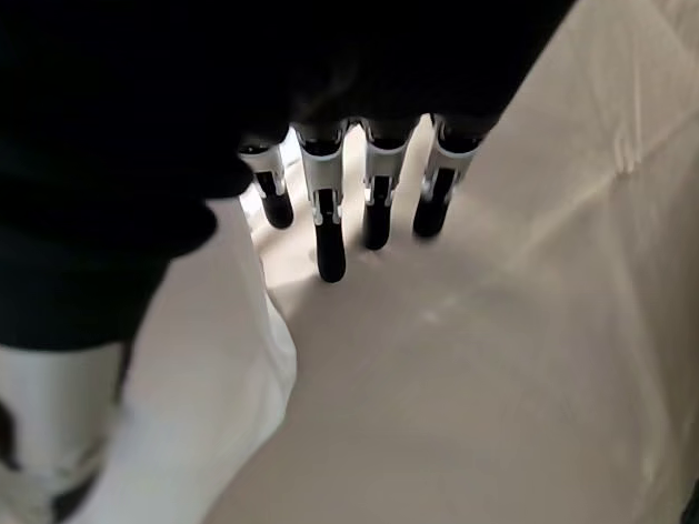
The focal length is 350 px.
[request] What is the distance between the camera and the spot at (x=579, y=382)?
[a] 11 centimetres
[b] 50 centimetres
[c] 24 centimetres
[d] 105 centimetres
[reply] [c]
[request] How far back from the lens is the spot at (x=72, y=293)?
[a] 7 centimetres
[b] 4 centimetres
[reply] [a]
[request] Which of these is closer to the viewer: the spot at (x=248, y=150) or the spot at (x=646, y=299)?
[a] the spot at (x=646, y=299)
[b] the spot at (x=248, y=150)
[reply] [b]
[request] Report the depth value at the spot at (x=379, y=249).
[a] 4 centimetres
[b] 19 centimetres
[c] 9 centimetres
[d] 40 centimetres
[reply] [b]
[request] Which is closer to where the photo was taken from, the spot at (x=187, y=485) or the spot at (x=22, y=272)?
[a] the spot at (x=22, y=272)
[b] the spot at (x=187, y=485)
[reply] [a]
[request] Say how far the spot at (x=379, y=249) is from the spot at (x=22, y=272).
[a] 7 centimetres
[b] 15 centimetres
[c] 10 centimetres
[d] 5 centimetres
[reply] [b]
